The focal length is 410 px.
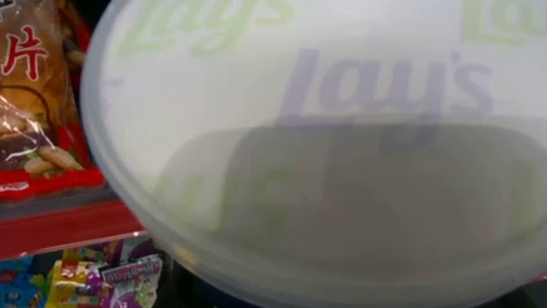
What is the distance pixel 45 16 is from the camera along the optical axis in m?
0.413

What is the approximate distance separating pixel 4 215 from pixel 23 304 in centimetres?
46.7

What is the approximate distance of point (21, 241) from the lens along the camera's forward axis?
0.369 m

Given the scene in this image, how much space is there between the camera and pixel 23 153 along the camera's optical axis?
36.3cm

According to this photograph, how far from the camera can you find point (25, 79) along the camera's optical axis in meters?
0.378

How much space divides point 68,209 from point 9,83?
121mm

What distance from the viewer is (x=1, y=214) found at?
0.369 metres

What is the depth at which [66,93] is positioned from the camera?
1.330ft

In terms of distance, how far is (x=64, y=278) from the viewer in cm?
74.9

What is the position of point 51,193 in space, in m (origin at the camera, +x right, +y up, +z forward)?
(-0.196, -0.036, 0.371)

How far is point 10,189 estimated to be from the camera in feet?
1.213

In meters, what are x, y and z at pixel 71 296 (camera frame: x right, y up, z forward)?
(-0.357, -0.253, 0.726)

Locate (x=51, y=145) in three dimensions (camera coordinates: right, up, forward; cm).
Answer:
(-19.1, 0.6, 36.7)

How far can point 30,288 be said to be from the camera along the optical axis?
0.747m
